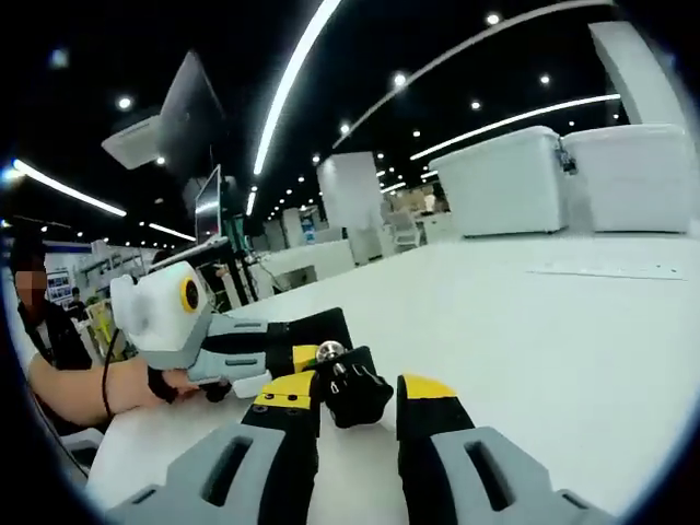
- Can you tell how far the point at (555, 307) is from the camera in millimeters? Format: JSON
- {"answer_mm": 174}
- Please give distance of the point at (210, 116) from the point at (432, 142). Give it in millimeters. Format: JSON
- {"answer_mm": 4972}
- If you measured from the camera, would the point at (429, 293) or the point at (349, 67) be closer? Format: JSON
- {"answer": "point at (429, 293)"}
- What's the range from the camera to the point at (210, 116) in millimeters? Format: JSON
- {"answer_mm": 481}
- What distance separates the point at (543, 308) from the camera in millimeters? Format: JSON
- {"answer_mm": 183}
- Looking at this photo, would you say the point at (513, 107) is nearer to the camera than the point at (432, 142)? Format: JSON
- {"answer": true}
- Calculate the distance from the point at (429, 293) to the point at (543, 308). Give it in millimeters. Format: JSON
- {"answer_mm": 170}
